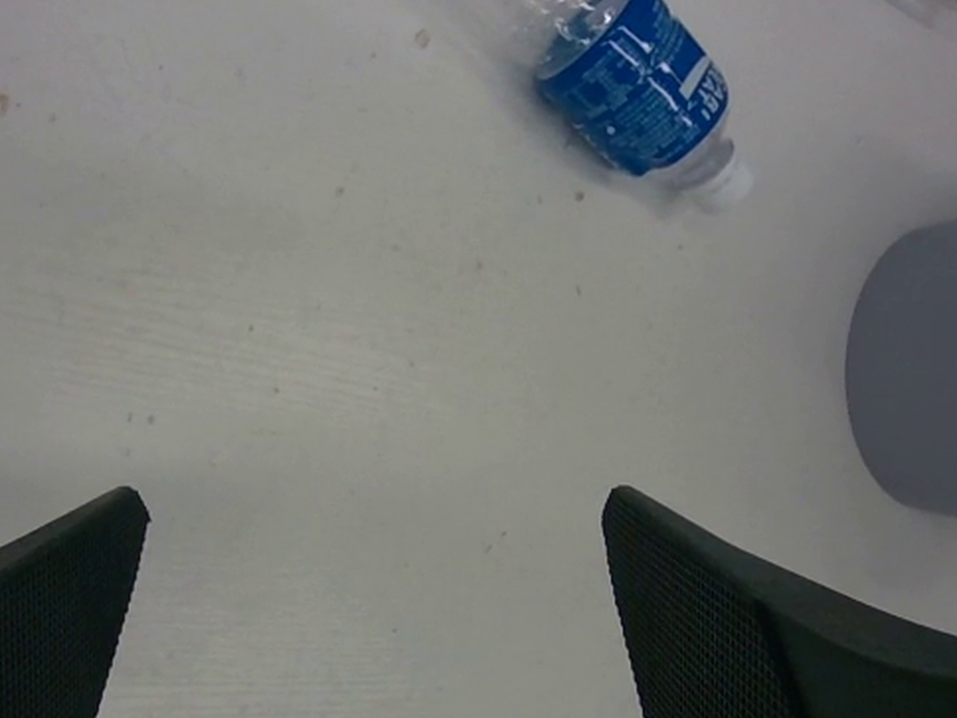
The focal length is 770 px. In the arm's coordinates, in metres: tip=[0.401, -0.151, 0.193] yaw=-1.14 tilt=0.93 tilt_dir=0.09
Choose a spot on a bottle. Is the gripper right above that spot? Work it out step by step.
Bottle: pixel (558, 6)
Where the gripper would land: (193, 483)
Error right in the image ≈ 0.141 m
Error up in the image ≈ 0.204 m
Image right, in the arm's axes = (cos(yaw), sin(yaw)) = (cos(-1.14), sin(-1.14)) = (0.418, -0.909)
Image up, in the arm's axes = (-sin(yaw), cos(yaw)) = (0.909, 0.418)
Move = error right × image right + error up × image up = 0.141 × (0.418, -0.909) + 0.204 × (0.909, 0.418) = (0.244, -0.043) m
Target = tip + move = (0.401, -0.151) + (0.244, -0.043) = (0.645, -0.194) m
Distance to move = √(0.244² + (-0.043)²) = 0.248 m
Lined up (within 0.02 m)? 0.248 ≥ 0.02, so no
